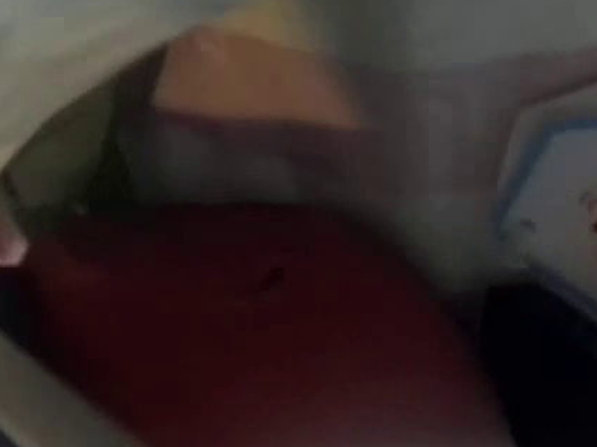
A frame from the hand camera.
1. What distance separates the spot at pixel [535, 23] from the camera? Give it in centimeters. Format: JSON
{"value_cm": 14.2}
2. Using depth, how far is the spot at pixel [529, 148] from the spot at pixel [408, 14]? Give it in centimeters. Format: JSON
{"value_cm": 2.4}
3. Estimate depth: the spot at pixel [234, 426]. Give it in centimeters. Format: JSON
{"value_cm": 13.2}
